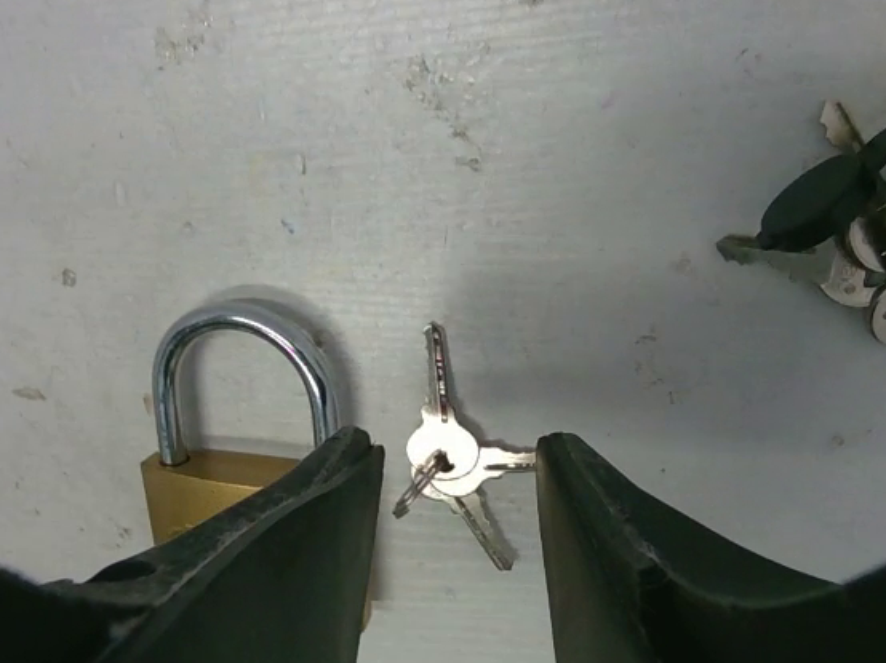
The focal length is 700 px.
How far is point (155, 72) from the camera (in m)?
0.173
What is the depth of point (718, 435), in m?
0.179
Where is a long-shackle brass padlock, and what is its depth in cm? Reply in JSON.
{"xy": [202, 480], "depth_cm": 19.7}
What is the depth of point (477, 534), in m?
0.202
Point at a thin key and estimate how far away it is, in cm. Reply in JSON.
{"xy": [470, 505], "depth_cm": 20.0}
